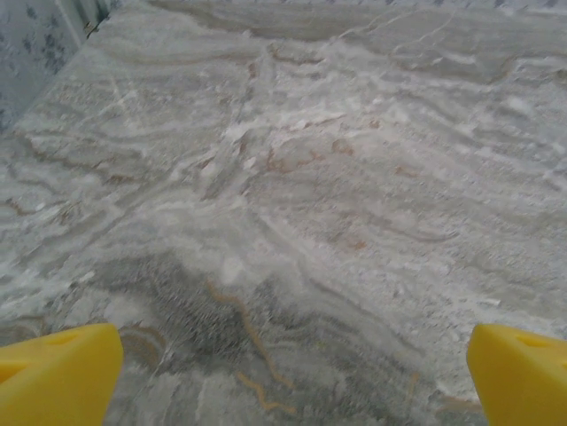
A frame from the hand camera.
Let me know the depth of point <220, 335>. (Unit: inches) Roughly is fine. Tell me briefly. 6 in or so.
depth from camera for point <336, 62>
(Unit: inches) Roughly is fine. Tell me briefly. Approximately 12 in.
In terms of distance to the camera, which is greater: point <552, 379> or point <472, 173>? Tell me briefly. Point <472, 173>, I'd say.
